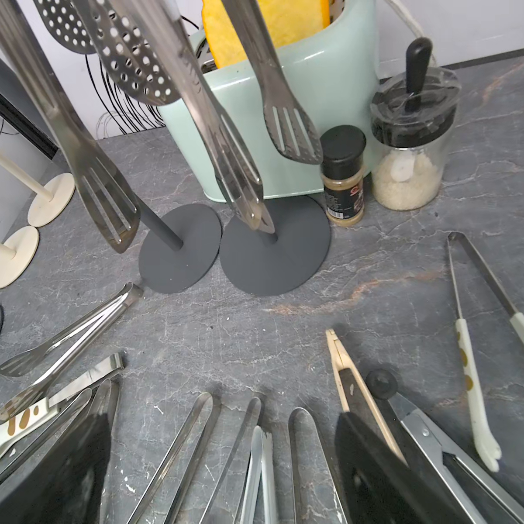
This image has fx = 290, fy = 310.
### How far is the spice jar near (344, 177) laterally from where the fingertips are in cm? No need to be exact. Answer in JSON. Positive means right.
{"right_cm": 11}

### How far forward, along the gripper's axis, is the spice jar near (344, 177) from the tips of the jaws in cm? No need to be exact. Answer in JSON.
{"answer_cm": 21}

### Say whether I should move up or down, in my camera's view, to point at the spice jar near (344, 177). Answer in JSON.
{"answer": "up"}

